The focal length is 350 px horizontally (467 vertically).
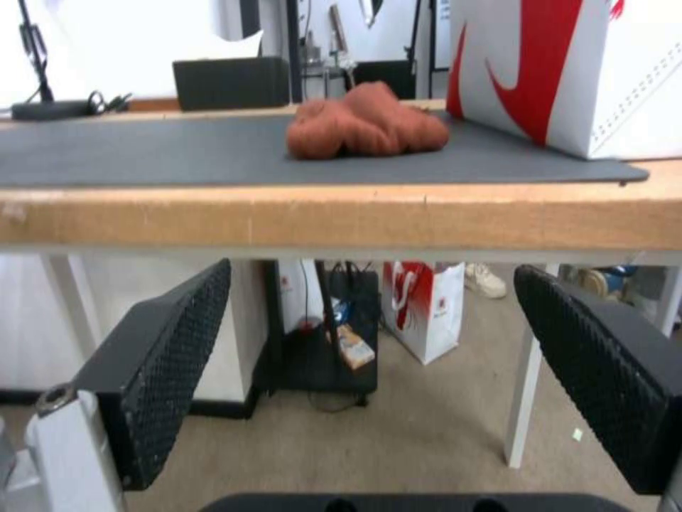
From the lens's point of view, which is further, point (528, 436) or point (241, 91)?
point (528, 436)

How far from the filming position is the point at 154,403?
74 millimetres

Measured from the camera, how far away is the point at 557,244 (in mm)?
188

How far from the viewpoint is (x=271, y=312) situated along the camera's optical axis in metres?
1.246

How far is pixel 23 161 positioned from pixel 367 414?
3.412 feet

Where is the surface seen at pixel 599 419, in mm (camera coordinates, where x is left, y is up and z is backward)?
(-64, -29, -85)

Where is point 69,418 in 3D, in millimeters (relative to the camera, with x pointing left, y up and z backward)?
(47, -21, -60)

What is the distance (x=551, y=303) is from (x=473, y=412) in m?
1.182

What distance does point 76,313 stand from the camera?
1.030 meters

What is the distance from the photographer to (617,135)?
23.7cm

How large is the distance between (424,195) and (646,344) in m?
0.124

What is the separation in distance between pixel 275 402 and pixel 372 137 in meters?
1.091

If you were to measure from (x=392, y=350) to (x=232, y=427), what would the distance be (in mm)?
644

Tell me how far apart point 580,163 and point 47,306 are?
4.679 ft

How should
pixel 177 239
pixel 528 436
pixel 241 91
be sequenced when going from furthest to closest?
pixel 528 436 > pixel 241 91 > pixel 177 239

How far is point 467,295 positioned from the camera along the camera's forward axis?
5.564 ft

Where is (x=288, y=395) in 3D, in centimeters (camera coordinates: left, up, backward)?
(19.2, -36.6, -125.3)

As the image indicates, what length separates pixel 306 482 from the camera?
3.261 ft

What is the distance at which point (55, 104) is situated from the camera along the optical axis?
0.710 m

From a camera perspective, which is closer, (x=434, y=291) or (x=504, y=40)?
(x=504, y=40)

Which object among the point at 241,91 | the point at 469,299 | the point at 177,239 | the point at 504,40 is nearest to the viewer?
the point at 177,239

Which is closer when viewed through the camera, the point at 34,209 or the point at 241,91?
the point at 34,209

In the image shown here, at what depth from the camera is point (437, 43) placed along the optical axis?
2367mm
